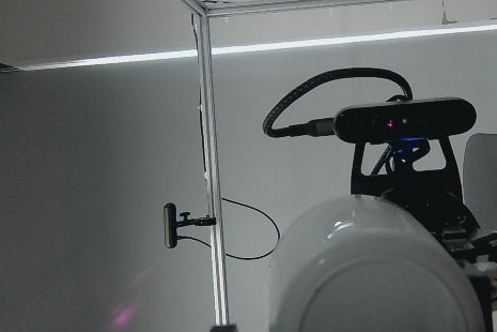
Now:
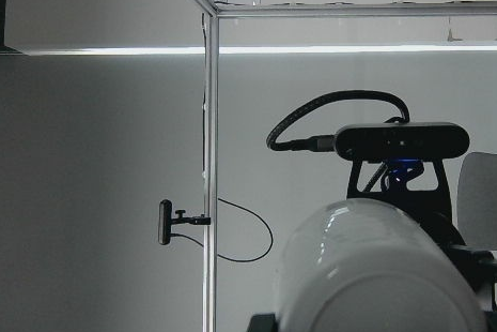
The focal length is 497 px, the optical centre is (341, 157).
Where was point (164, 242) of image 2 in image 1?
[171, 245]
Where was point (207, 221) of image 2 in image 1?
[213, 221]
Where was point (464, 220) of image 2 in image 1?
[472, 201]
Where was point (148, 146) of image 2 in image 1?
[150, 152]
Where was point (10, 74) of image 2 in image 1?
[7, 90]
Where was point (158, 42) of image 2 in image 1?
[152, 47]
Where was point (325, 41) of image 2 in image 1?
[319, 33]
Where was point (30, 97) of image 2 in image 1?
[29, 112]
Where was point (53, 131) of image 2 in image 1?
[55, 144]
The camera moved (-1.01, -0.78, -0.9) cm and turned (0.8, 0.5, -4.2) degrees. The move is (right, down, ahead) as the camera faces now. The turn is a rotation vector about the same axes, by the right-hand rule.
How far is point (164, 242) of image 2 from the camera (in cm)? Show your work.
In image 1: (171, 245)
Lens distortion: small
Without the rotation = (171, 245) rotated by (-0.8, -0.5, 4.2) degrees = (159, 240)
Parallax in x = 159 - 164 = -5 px, too small to triangulate
Estimated depth ~ 141.4 cm
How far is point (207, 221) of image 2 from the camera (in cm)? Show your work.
In image 1: (213, 221)
Lens distortion: small
Without the rotation = (213, 221) rotated by (-0.8, -0.5, 4.2) degrees = (204, 218)
Parallax in x = 204 - 207 = -3 px, too small to triangulate
Estimated depth ~ 144.0 cm
